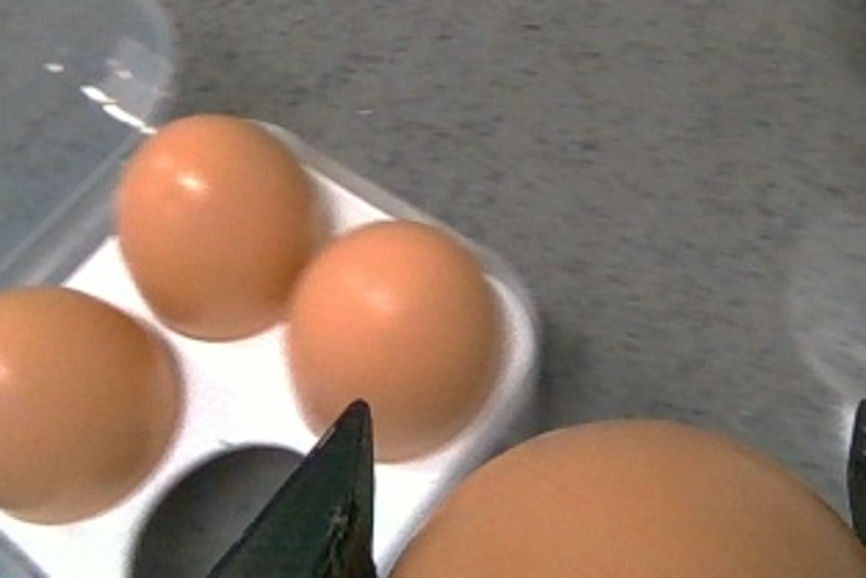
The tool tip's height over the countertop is 13.3 centimetres.
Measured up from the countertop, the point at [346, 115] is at 0.0 centimetres.
